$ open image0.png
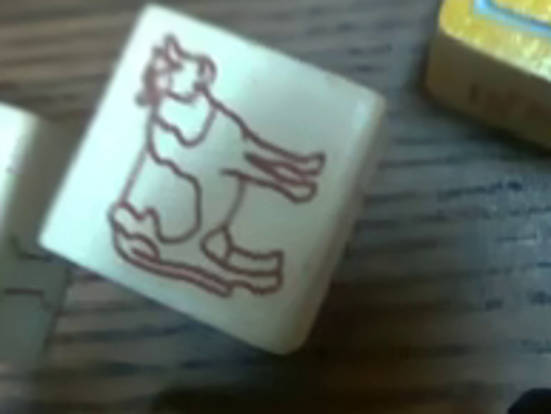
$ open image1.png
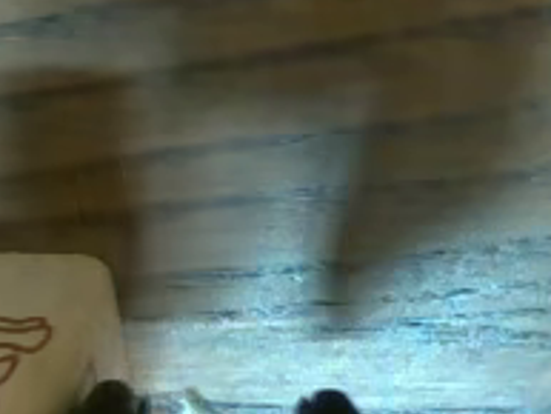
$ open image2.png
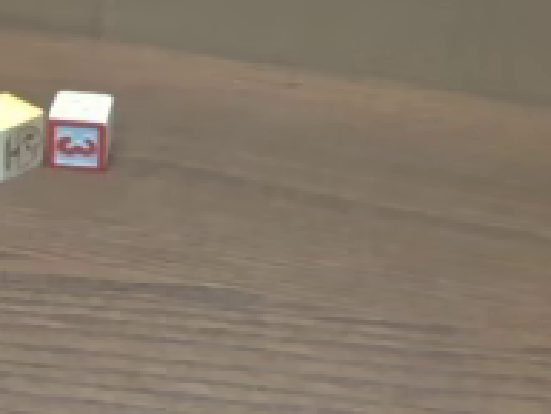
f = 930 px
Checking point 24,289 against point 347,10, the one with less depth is point 24,289.
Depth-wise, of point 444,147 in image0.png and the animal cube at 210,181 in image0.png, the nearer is the animal cube at 210,181 in image0.png.
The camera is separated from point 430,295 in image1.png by 10.4 cm.
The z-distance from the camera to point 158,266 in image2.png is 42.2 cm.
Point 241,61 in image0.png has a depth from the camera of 10.1 cm.
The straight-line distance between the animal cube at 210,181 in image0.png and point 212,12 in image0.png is 4.2 cm.
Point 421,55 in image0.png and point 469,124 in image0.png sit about 1.2 cm from each other.
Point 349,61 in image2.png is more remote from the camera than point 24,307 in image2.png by 23.0 cm.
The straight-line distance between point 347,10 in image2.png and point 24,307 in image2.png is 31.0 cm.
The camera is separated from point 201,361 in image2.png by 37.4 cm.
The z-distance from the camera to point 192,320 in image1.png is 10.9 cm.
